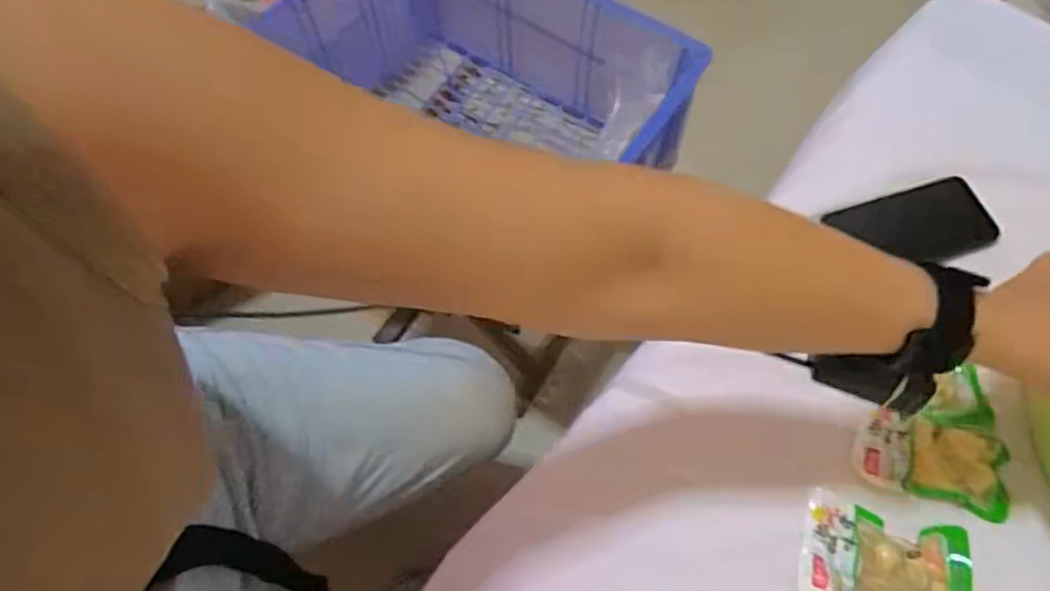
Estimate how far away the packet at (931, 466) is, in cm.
51.2
